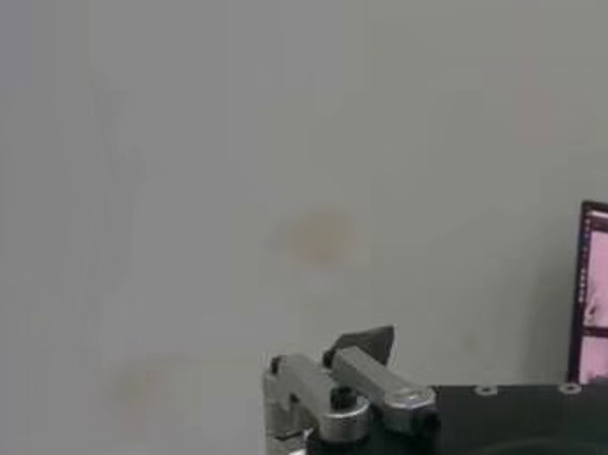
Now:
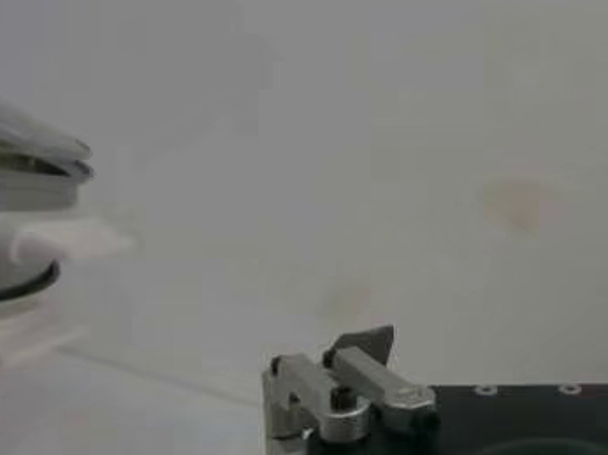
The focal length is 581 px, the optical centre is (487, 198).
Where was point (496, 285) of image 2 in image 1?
[311, 325]
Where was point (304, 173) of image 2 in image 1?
[61, 253]
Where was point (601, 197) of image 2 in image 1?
[405, 213]
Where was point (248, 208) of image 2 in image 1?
out of view
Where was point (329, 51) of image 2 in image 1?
[64, 115]
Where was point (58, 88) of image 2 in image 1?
out of view
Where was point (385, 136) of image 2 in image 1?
[152, 195]
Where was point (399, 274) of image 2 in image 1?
[199, 339]
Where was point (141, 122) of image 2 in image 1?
out of view
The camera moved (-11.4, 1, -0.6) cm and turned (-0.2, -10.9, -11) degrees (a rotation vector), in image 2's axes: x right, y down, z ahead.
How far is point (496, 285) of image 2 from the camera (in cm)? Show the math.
In image 1: (311, 325)
Lens distortion: small
With the camera's turn undone = (311, 325) rotated by (0.2, 10.9, 11) degrees = (406, 294)
Shift in x = 406 − 496 = -90 px
Pixels from centre = 406 − 487 = -81 px
Depth = (focal length × move right − pixels from centre × move ahead) ÷ shift = (581 × (-11.4) − (-81) × (-0.6)) ÷ (-90) = (-6623.4 − 48.6) ÷ (-90) = -6672 ÷ (-90) = 74.1 cm
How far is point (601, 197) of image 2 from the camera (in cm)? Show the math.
In image 1: (405, 213)
Lens distortion: small
With the camera's turn undone = (405, 213) rotated by (0.2, 10.9, 11) degrees = (514, 206)
Shift in x = 514 − 601 = -87 px
Pixels from centre = 514 − 487 = 27 px
Depth = (focal length × move right − pixels from centre × move ahead) ÷ shift = (581 × (-11.4) − 27 × (-0.6)) ÷ (-87) = (-6623.4 − (-16.2)) ÷ (-87) = -6607.2 ÷ (-87) = 75.9 cm
